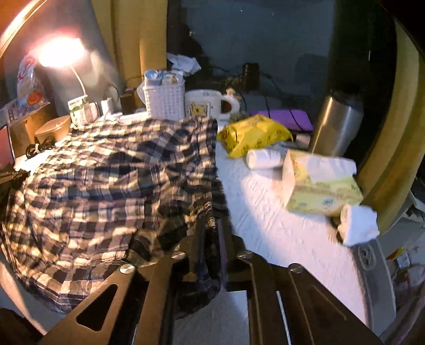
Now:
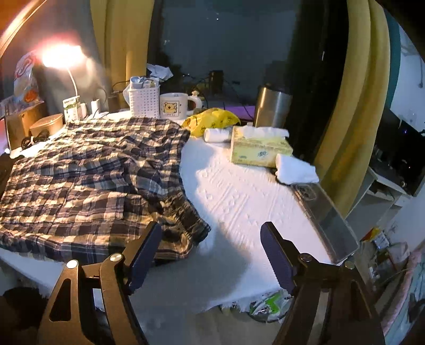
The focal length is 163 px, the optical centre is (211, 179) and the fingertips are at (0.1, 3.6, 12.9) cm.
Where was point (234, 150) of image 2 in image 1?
[294, 197]
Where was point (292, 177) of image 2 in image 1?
[356, 237]
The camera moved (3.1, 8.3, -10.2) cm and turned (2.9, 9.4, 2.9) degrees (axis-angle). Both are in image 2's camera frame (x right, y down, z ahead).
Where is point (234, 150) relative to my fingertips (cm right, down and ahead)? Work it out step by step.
Match in image 1: (294, 197)
Lens distortion: large, but it has little effect on this depth
With the camera's turn undone = (294, 197) rotated by (-2.9, -9.4, -2.9) degrees = (264, 201)
Shift in y = 201 − 150 = 51 px
Pixels from centre = 201 − 179 = 22 px
Depth = (focal length × move down − pixels from centre × move ahead) / shift = (163 × 8.3 − 22 × (-10.2)) / 51 = (1352.9 − (-224.4)) / 51 = 1577.3 / 51 = 30.9 cm
Right of the camera ≈ 4.5 cm
Down from the camera ≈ -5.4 cm
Offset = (right, down, depth) − fingertips = (4.5, -5.4, 30.9) − (0.1, 3.6, 12.9) = (4.4, -9.0, 18.0) cm
Between the fingers? no
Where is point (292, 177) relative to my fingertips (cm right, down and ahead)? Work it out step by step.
Match in image 1: (356, 237)
Lens distortion: too large to triangulate
Depth ≈ 27.4 cm
Right of the camera ≈ 14.9 cm
Down from the camera ≈ -0.3 cm
Offset = (right, down, depth) − fingertips = (14.9, -0.3, 27.4) − (0.1, 3.6, 12.9) = (14.8, -3.9, 14.5) cm
Between the fingers? no
